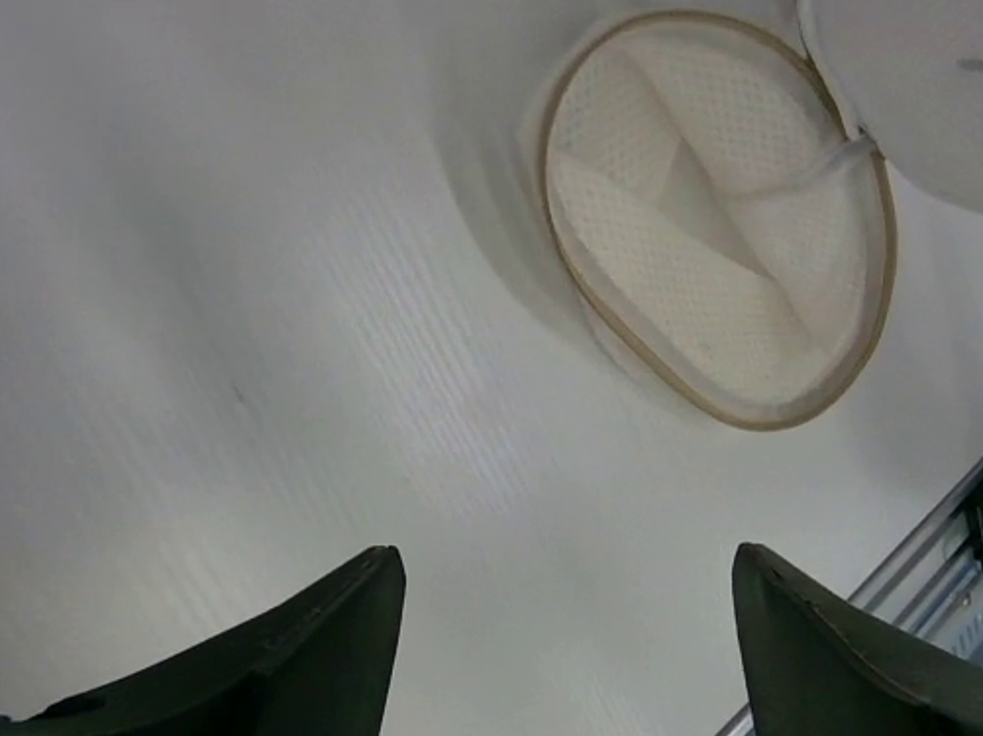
Q: how far till the fingertips are even with the bag at (707, 220)
Answer in cm.
A: approx. 23.6 cm
